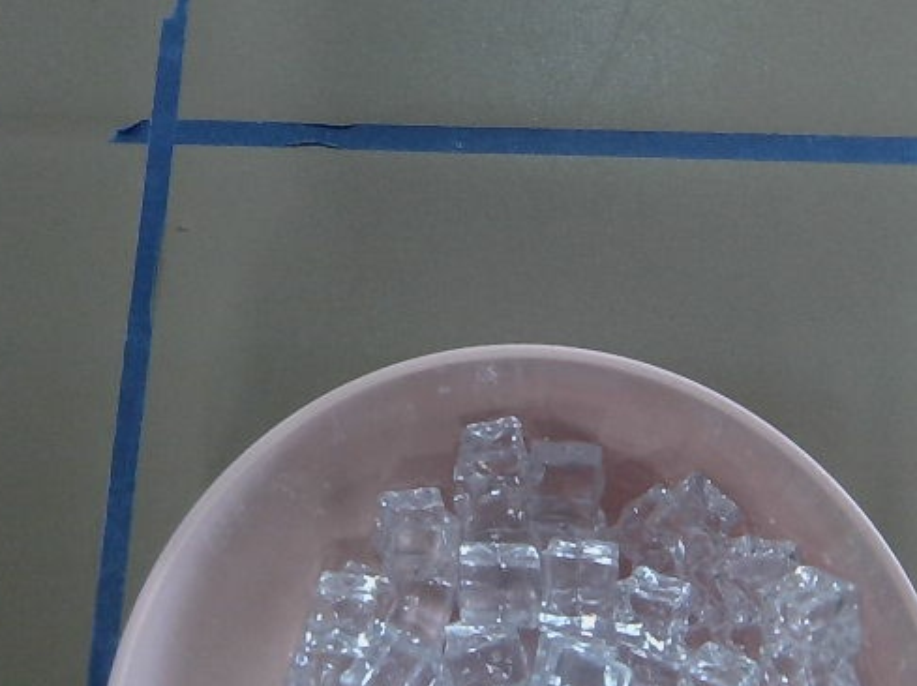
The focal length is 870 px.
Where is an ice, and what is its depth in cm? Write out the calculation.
Pixel: (501, 574)
Edges: (460, 583), (539, 586)
Apparent span = sqrt((539 - 460)^2 + (586 - 583)^2) = 79 px
Real span ≈ 2.3 cm
Distance = focal length * real span / apparent span = 870 * 2.3 / 79 = 25.3 cm
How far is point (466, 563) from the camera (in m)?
0.258
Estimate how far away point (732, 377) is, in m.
0.312
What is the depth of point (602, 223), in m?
0.320
